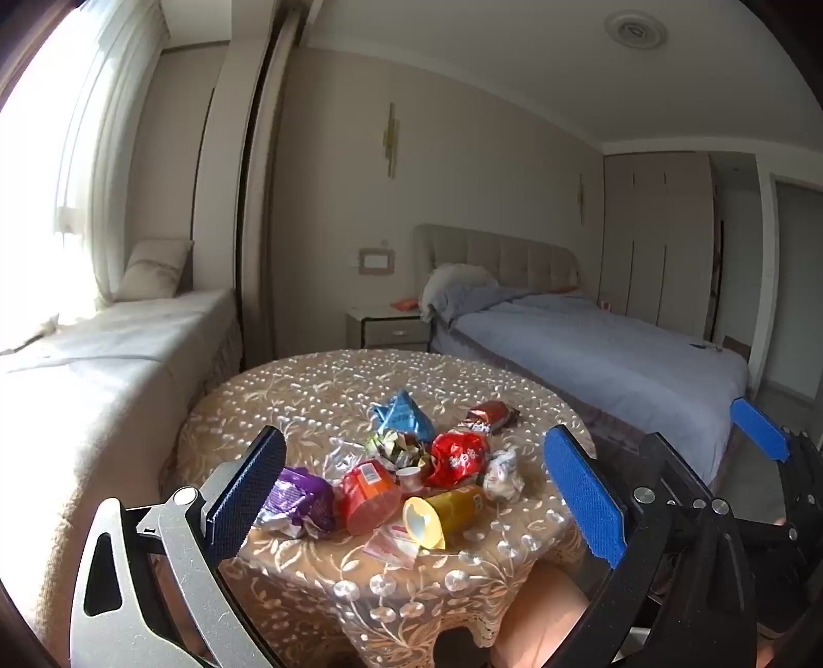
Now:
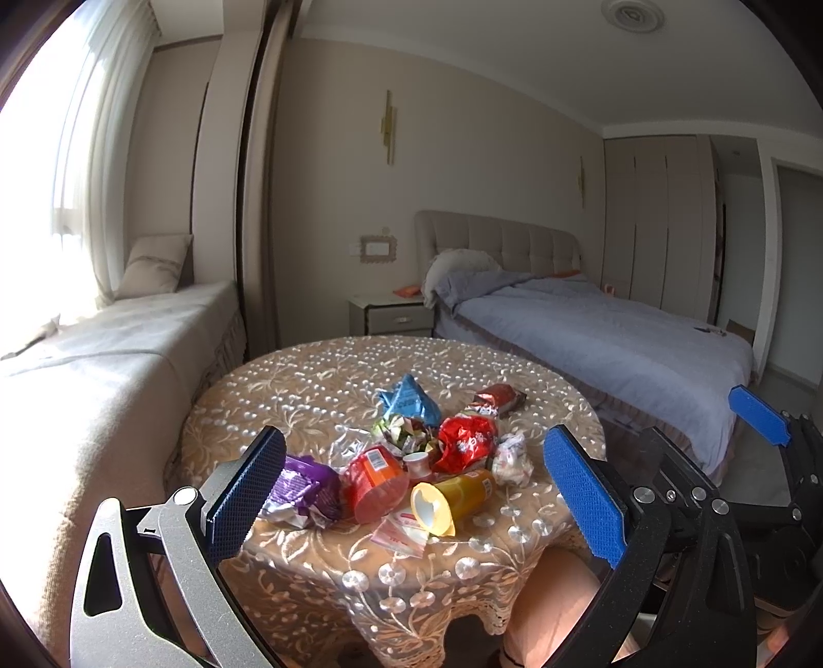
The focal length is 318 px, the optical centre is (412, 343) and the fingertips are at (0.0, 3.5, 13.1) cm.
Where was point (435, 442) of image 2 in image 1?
[428, 457]
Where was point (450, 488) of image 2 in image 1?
[441, 503]
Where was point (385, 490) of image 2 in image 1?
[378, 503]
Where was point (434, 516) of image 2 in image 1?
[425, 529]
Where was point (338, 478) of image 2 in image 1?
[331, 490]
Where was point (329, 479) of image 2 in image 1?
[323, 491]
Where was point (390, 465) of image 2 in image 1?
[383, 479]
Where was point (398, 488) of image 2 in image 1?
[390, 501]
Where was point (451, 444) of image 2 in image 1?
[443, 460]
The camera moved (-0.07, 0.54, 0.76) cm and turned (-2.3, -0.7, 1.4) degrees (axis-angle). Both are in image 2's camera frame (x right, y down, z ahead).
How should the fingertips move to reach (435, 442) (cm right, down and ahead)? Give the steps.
Same point in image 1: (428, 457)
Lens distortion: small
With the camera's turn undone = (428, 457) rotated by (2.3, 0.7, -1.4) degrees = (434, 442)
Shift in x = 434 − 435 = -1 px, too small to triangulate
Depth ≈ 37.6 cm
Right of the camera ≈ 2.8 cm
Down from the camera ≈ 12.2 cm
Offset = (right, down, depth) − fingertips = (2.8, 12.2, 37.6) − (0.0, 3.5, 13.1) = (2.8, 8.7, 24.5) cm
Would the fingertips close on that exact spot? no
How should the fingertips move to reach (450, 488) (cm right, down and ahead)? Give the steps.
Same point in image 1: (441, 503)
Lens distortion: small
With the camera's turn undone = (441, 503) rotated by (2.3, 0.7, -1.4) degrees = (448, 487)
Shift in x = 448 − 450 = -2 px, too small to triangulate
Depth ≈ 28.3 cm
Right of the camera ≈ 3.6 cm
Down from the camera ≈ 14.1 cm
Offset = (right, down, depth) − fingertips = (3.6, 14.1, 28.3) − (0.0, 3.5, 13.1) = (3.6, 10.6, 15.2) cm
Would the fingertips close on that exact spot? no
